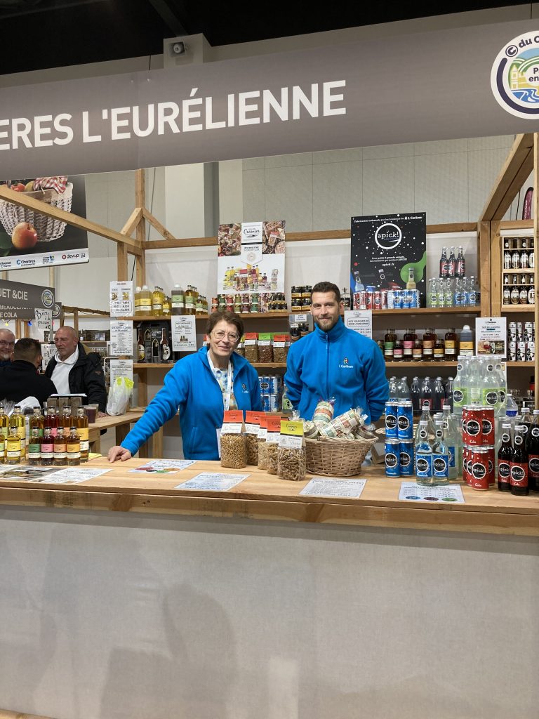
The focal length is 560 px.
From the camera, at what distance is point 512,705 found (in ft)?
5.63

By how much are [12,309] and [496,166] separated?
5.99 metres

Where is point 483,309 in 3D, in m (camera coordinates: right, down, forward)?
(1.71, -0.40, 4.46)

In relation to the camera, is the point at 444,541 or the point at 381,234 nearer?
the point at 444,541

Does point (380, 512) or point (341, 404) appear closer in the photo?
point (380, 512)

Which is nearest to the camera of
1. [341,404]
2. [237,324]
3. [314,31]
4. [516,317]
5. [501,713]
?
[501,713]

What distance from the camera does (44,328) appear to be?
5312mm

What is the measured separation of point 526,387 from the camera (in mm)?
4684

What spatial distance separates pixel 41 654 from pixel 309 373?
1.96 metres

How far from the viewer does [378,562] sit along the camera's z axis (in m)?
1.81

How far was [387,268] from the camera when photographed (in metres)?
4.73

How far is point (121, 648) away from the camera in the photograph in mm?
2031

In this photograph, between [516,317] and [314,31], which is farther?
[314,31]

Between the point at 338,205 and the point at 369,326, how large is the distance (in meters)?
3.66

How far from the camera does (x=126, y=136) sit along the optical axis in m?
1.90

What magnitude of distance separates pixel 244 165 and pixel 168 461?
21.2 feet

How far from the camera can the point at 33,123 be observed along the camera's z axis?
6.43 ft

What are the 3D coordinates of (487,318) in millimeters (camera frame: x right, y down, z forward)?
(1733, -326, 4418)

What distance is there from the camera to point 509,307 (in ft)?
14.5

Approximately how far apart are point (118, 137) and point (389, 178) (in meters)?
6.24

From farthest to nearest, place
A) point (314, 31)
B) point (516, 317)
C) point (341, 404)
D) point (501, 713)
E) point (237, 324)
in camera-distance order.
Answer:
point (314, 31) > point (516, 317) > point (341, 404) > point (237, 324) > point (501, 713)

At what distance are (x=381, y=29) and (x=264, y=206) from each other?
2.79m

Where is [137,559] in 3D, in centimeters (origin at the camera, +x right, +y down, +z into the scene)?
(-48, 73, 203)
